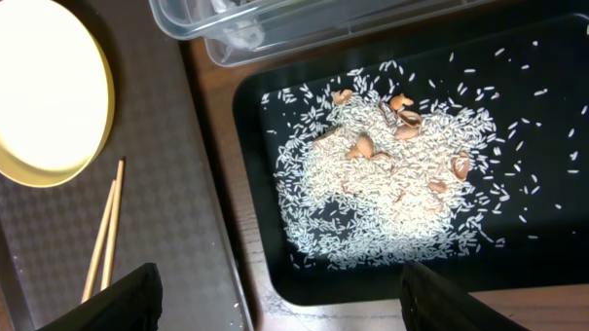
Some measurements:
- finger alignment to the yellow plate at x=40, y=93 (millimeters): 248 to the left / 11 up
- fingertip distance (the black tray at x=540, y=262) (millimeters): 244
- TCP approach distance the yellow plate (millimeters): 261
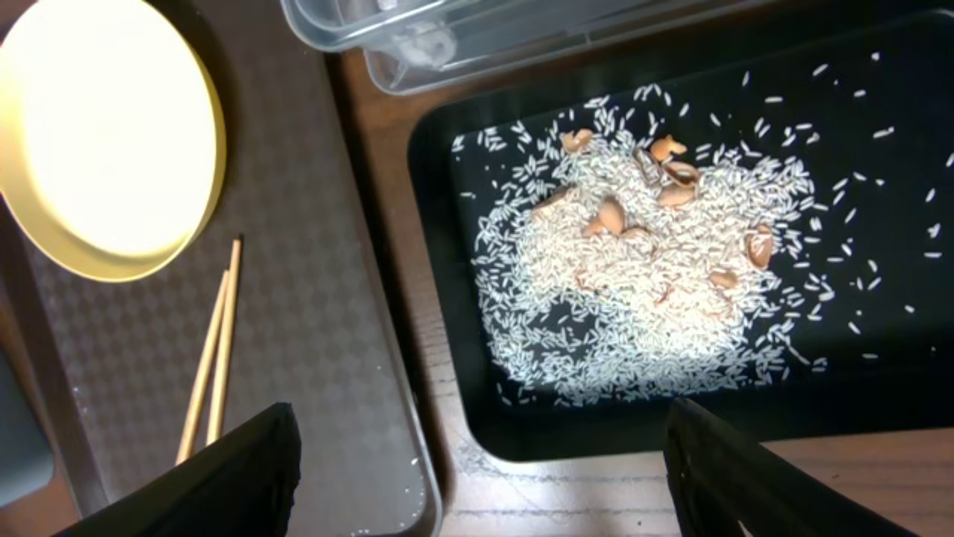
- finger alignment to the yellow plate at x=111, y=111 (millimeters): 247 to the left / 32 up
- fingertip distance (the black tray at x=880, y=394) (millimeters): 244
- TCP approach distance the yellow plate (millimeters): 265
